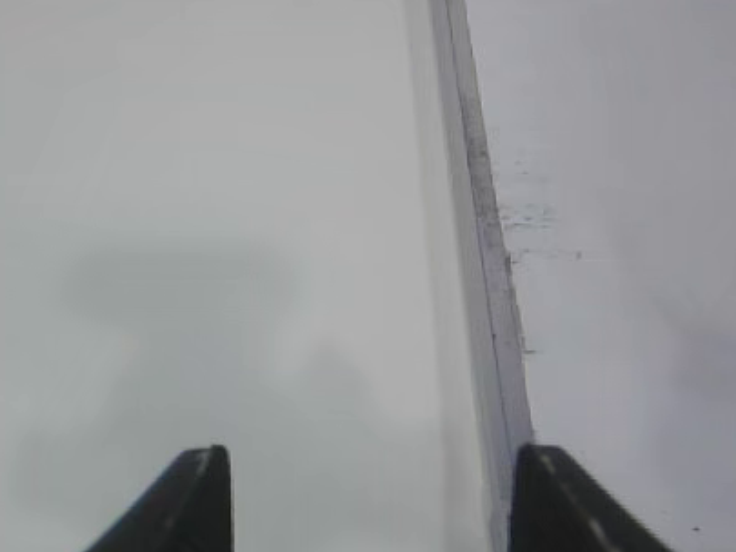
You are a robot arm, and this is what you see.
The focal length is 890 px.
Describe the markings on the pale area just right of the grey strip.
Small dark scuffs and streaks
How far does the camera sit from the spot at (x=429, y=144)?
44.8 centimeters
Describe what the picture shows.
Two dark gripper fingers reach in from the bottom edge over a plain, pale surface with a scuffed grey strip running down it and another pale area to the right.
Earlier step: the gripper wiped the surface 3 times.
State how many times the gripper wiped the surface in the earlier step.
3 times
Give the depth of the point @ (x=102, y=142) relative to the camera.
45.0 centimeters
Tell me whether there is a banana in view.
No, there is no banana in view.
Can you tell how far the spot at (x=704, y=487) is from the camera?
33.1 centimeters
